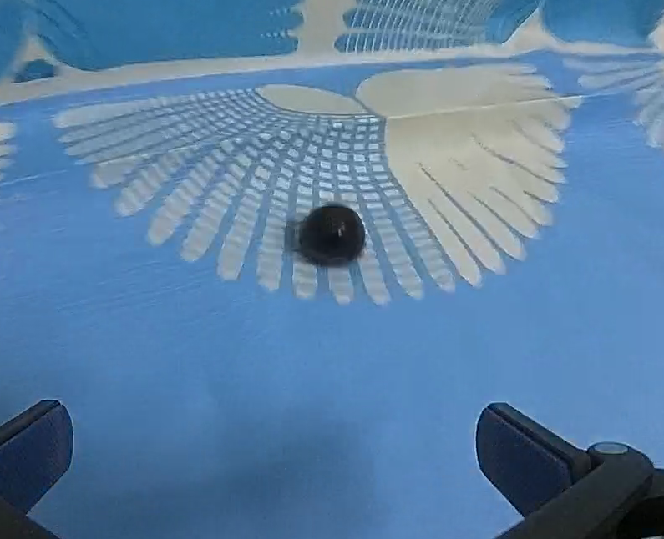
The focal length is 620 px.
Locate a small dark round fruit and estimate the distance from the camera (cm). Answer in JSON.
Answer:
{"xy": [333, 235], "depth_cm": 24.5}

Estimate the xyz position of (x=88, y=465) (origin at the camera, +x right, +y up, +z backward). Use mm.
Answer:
(-82, -68, -192)

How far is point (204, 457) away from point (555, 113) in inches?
10.49

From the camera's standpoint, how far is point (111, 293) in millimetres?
228

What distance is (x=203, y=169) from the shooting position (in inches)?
10.45

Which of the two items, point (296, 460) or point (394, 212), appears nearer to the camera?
point (296, 460)

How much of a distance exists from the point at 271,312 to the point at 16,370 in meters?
0.100

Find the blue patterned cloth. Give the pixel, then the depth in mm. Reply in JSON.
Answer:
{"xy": [212, 385], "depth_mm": 218}

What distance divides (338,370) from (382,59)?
184mm

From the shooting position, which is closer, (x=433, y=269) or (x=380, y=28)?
(x=433, y=269)

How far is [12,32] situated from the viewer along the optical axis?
234 mm

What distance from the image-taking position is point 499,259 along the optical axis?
0.274 m

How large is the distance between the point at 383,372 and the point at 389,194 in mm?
86

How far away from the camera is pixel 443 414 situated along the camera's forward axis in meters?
0.229

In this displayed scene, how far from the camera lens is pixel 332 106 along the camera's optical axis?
301 millimetres

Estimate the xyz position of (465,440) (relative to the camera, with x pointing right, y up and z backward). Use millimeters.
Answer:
(51, -64, -225)

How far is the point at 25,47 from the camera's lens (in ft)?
0.794

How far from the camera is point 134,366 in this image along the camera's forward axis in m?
0.215

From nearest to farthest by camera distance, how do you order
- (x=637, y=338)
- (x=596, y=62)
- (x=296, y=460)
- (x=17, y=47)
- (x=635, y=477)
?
(x=635, y=477) → (x=296, y=460) → (x=17, y=47) → (x=637, y=338) → (x=596, y=62)
